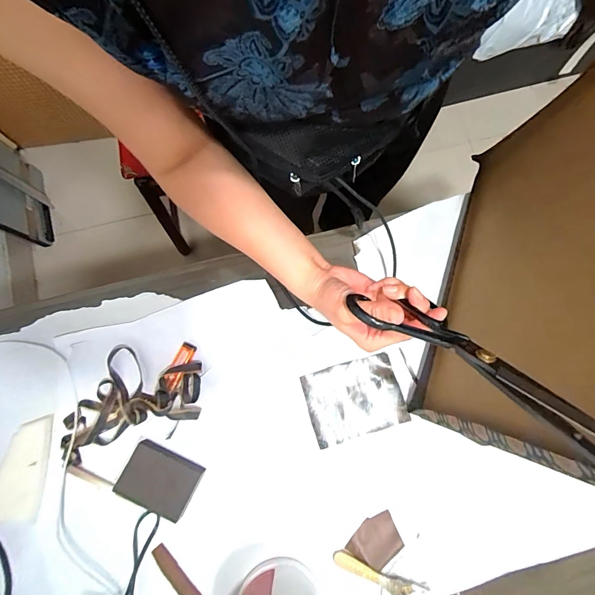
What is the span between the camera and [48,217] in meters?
1.33

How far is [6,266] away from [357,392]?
124.6 centimetres

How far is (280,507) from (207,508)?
0.321ft

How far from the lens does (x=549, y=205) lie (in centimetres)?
41.9

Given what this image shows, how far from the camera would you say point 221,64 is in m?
0.23

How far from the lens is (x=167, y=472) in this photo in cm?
49.7

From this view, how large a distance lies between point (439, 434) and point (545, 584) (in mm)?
247

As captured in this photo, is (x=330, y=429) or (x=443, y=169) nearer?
(x=330, y=429)

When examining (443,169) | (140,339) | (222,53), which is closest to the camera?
(222,53)

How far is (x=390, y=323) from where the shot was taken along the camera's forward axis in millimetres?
304

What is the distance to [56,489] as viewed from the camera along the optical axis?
0.50 m

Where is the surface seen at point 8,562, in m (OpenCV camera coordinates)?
(-0.381, 0.352, 0.500)

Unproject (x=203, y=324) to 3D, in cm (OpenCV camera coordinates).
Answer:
(-14.3, 4.3, 56.0)

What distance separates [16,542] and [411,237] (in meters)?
0.73

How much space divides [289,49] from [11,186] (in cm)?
141.2

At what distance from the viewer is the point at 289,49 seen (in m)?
0.20

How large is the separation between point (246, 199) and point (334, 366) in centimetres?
28.3

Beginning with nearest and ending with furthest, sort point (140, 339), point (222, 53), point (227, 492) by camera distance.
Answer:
1. point (222, 53)
2. point (227, 492)
3. point (140, 339)

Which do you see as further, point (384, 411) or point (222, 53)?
point (384, 411)

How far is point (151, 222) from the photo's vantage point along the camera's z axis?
200.8cm

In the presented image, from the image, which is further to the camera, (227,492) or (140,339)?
(140,339)

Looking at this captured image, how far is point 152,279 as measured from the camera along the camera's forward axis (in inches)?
22.58

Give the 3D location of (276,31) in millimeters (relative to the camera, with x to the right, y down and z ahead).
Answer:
(-10, -141, 190)
